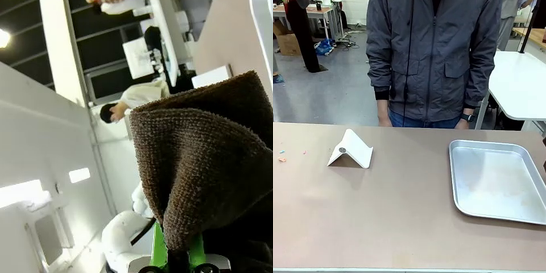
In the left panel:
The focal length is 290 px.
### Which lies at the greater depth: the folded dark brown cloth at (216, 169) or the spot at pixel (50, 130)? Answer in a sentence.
Seen from the camera, of the folded dark brown cloth at (216, 169) and the spot at pixel (50, 130) the further one is the spot at pixel (50, 130).

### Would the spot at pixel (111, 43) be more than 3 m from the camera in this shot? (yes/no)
Yes.

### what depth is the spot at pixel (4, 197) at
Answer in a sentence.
Along the camera's viewing axis, the spot at pixel (4, 197) is 265 cm out.

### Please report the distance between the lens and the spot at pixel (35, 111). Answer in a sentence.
The range from the camera to the spot at pixel (35, 111) is 397 cm.

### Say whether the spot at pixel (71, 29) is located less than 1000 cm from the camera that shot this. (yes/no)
Yes.

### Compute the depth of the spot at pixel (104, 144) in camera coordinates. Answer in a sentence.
The range from the camera to the spot at pixel (104, 144) is 672 cm.

